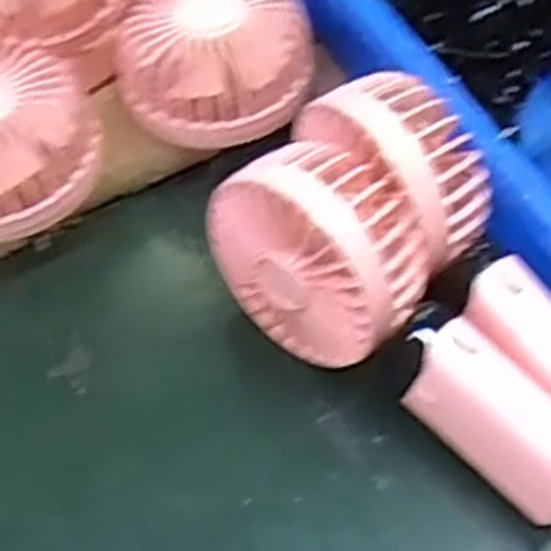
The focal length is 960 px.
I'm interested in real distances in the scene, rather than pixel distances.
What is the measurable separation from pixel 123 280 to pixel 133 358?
0.139 ft

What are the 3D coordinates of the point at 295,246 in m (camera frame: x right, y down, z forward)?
(0.007, -0.011, 0.368)

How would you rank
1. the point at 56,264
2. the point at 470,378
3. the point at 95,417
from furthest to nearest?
the point at 56,264, the point at 95,417, the point at 470,378

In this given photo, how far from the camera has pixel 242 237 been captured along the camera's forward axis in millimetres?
389

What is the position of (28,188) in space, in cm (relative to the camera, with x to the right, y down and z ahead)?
(-10.4, -3.6, 40.8)

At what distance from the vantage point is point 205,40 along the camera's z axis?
433 mm

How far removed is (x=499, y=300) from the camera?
37.4 cm

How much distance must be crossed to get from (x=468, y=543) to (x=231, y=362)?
0.127 meters

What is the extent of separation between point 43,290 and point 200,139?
0.099m

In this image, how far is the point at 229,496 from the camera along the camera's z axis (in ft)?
1.252

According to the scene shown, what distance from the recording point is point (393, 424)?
396mm

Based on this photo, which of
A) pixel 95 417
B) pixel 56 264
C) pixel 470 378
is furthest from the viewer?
pixel 56 264

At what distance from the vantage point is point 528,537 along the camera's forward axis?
1.219ft

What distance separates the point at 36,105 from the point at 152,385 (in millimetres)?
127

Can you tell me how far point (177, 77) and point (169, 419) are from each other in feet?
0.489

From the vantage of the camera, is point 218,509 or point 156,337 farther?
point 156,337

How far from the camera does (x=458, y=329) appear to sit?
1.184 ft

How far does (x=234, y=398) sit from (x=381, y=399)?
0.206 feet

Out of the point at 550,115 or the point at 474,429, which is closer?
the point at 474,429

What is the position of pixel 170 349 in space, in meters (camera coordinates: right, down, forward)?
(-0.046, 0.033, 0.421)

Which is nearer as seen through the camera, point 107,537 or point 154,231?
point 107,537

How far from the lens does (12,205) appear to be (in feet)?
1.340

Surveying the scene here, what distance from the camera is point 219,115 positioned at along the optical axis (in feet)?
1.429
